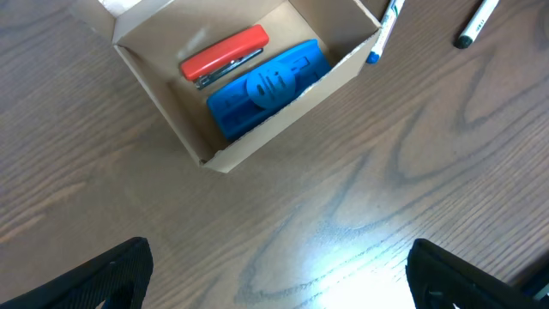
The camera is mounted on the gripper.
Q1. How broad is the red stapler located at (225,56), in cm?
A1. About 3.3 cm

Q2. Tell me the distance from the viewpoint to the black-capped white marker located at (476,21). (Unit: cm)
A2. About 31.3 cm

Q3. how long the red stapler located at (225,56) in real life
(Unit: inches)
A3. About 4.1 in

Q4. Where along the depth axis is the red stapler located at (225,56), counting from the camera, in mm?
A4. About 302 mm

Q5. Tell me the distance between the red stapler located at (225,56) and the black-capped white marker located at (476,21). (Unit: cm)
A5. About 28.7 cm

